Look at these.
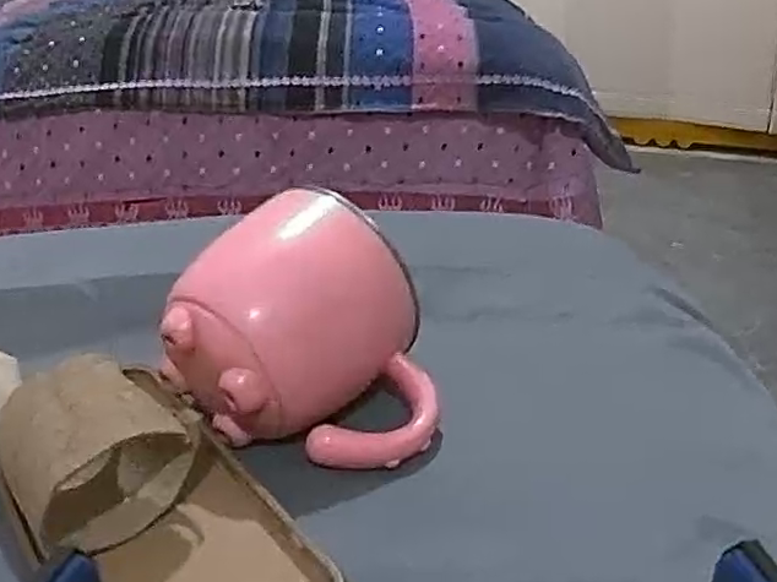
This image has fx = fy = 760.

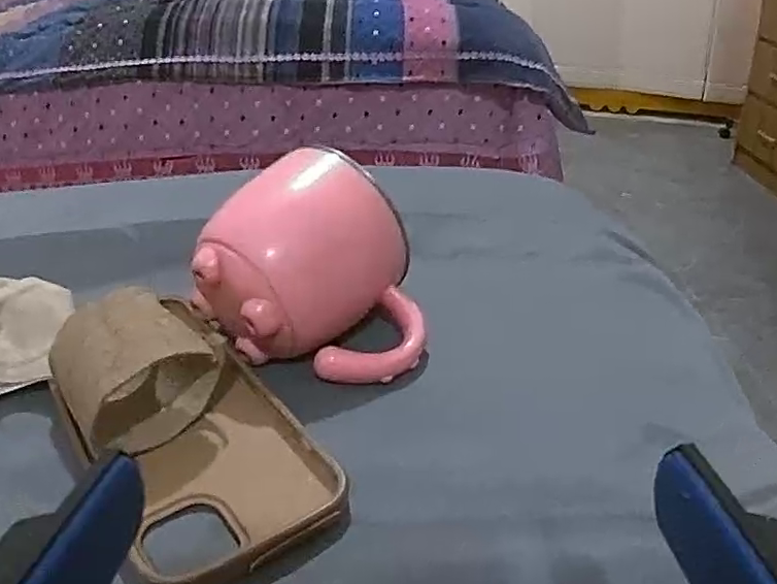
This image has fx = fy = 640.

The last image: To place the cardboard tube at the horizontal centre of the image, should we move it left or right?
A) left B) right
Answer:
B
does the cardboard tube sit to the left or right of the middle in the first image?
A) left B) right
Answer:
A
